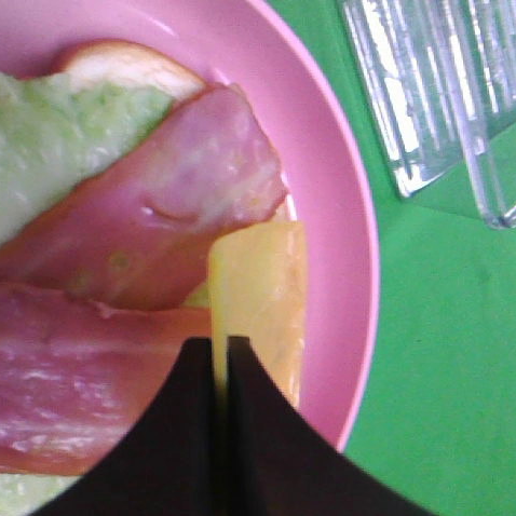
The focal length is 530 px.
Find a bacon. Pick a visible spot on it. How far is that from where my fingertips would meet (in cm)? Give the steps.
Where the fingertips would meet: pixel (212, 375), depth ≈ 12.1 cm
Bacon: pixel (124, 243), depth ≈ 13.9 cm
Forward = object depth − fingertip depth = 13.9 − 12.1 = 1.8 cm
Right of the fingertips ≈ -2.3 cm
Down from the fingertips ≈ -3.0 cm
Straight-line distance = √(forward² + right² + down²) = √(1.8² + (-2.3)² + (-3.0)²) = 4.2 cm
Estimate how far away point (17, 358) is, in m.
0.125
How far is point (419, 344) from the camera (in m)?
0.250
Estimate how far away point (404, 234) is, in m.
0.237
